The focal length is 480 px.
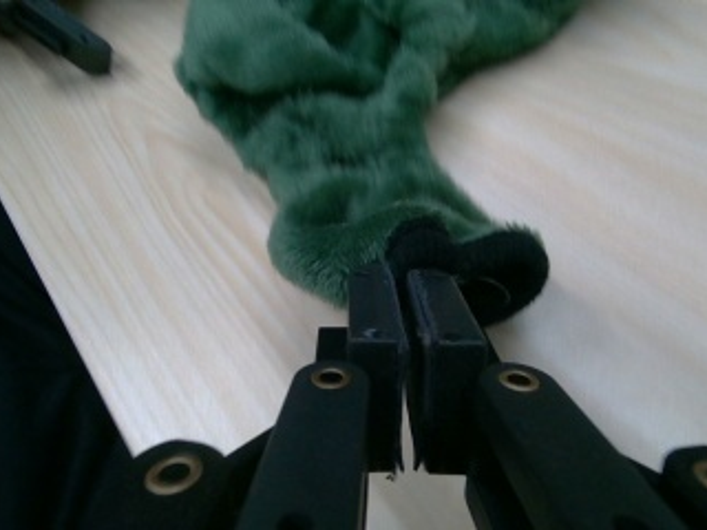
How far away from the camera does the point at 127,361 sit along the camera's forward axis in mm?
159

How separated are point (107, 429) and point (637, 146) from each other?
0.918ft

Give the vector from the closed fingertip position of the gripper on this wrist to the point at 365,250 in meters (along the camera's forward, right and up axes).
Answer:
(0.005, -0.005, 0.010)

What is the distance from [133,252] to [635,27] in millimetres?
226

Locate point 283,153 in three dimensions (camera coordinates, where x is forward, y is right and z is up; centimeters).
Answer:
(17.0, -2.5, 3.9)

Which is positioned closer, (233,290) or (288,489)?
(288,489)

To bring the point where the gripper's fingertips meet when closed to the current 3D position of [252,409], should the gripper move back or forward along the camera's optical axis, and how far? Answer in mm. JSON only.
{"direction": "forward", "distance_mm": 30}

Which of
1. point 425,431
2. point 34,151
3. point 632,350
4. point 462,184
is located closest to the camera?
point 425,431

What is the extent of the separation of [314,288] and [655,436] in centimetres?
9.4

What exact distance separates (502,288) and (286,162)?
0.091 meters

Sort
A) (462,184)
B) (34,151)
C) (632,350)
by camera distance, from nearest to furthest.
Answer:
(632,350)
(462,184)
(34,151)

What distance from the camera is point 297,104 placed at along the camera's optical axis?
0.563ft

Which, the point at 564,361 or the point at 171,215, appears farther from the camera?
the point at 171,215

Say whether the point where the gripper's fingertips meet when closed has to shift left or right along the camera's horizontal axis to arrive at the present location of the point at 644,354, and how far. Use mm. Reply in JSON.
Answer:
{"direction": "right", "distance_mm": 73}

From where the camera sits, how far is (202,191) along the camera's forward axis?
195 millimetres

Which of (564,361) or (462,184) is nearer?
(564,361)

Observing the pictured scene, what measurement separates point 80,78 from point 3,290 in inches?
5.83

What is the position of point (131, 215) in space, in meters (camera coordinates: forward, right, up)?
(0.195, -0.091, 0.020)

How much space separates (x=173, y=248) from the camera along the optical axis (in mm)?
181

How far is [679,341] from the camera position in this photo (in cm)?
13.3

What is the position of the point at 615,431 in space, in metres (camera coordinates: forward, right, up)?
(0.124, 0.067, -0.043)

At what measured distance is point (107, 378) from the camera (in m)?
0.157

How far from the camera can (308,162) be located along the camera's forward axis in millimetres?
166

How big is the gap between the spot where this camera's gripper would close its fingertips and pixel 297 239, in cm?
3.6

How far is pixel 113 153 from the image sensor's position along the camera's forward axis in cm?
21.8

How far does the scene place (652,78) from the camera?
186 millimetres

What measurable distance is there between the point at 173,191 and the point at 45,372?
14.9 cm
